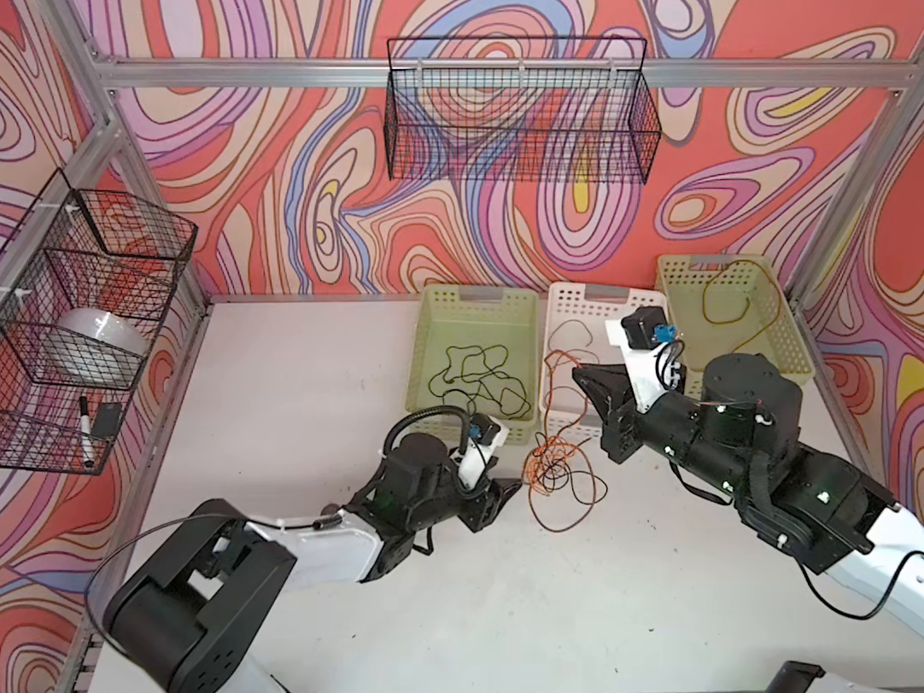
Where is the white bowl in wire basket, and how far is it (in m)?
(90, 340), 0.708 m
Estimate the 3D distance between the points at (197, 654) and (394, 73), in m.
0.773
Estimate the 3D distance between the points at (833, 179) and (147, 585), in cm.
118.9
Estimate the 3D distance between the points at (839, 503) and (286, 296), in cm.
105.2
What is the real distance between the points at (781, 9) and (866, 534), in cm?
76.8
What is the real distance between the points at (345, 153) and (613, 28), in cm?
46.2
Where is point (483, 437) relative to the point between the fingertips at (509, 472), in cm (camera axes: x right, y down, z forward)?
-3.8, -6.4, -11.6
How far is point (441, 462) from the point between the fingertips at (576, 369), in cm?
18.7
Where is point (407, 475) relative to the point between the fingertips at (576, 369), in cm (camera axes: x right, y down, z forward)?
-18.2, 11.7, 2.5
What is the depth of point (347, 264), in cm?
122.4
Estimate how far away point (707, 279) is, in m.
1.245
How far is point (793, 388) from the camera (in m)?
0.471
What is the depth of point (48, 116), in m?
0.839
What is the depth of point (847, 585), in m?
0.480
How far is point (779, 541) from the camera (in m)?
0.485
